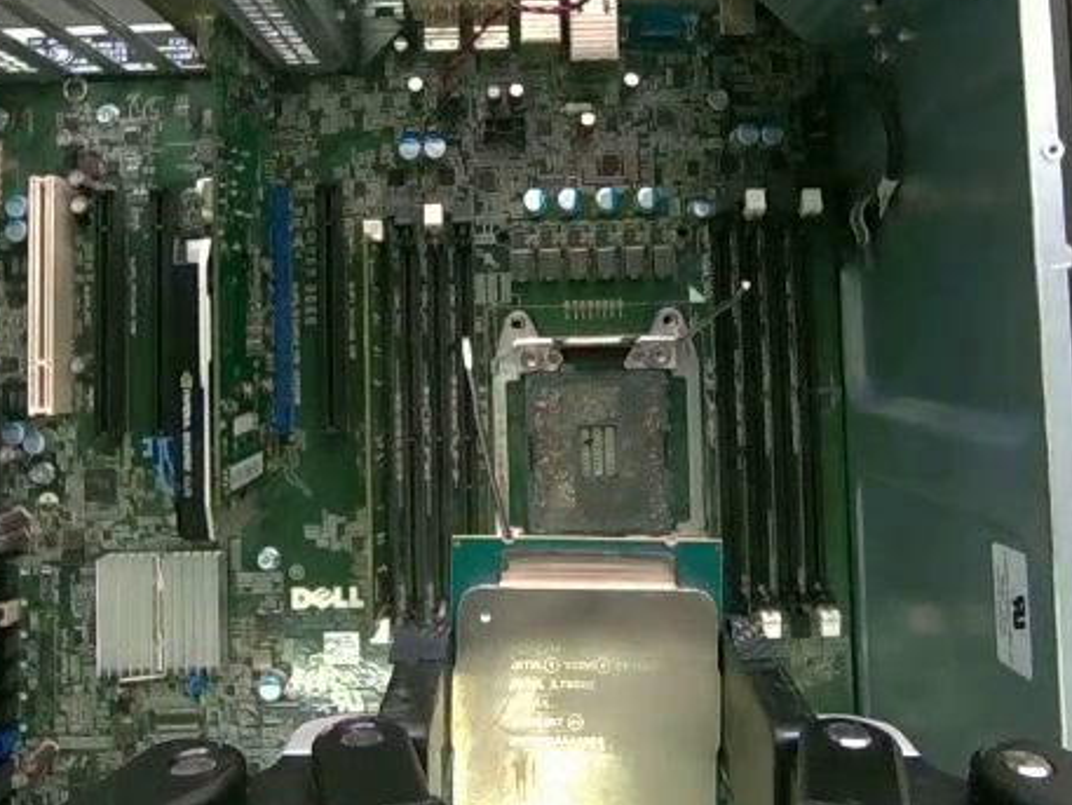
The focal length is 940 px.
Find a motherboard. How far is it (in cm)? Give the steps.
Position in the image: (399, 285)
Opposite edges: (3, 436), (838, 346)
Size in pixels = sqrt((838 - 3)^2 + (436 - 346)^2) = 840 px
Real size ≈ 30.5 cm
Distance = focal length * real size / size in pixels = 940 * 30.5 / 840 = 34.1 cm
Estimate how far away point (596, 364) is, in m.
0.340
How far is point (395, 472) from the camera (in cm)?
33.7
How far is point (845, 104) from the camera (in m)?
0.330
